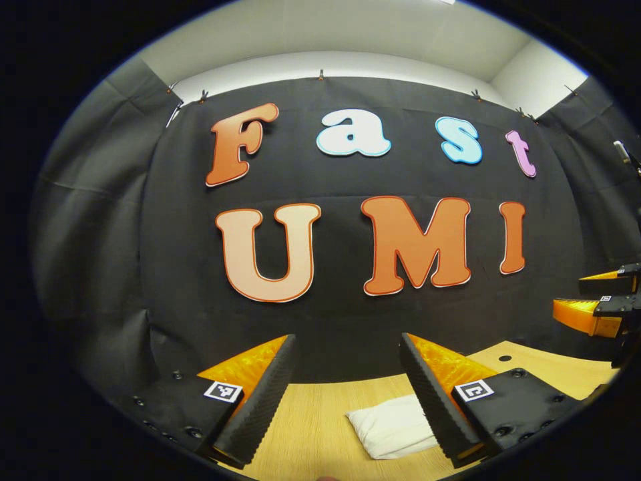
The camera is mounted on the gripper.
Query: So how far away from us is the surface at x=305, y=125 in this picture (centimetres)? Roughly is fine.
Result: approx. 59 cm
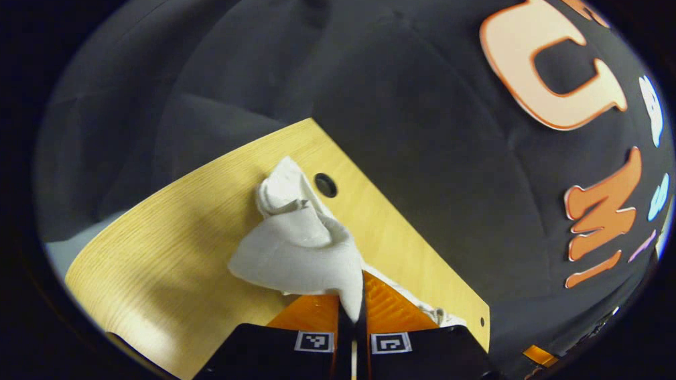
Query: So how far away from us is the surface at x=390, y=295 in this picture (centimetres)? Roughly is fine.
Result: approx. 10 cm
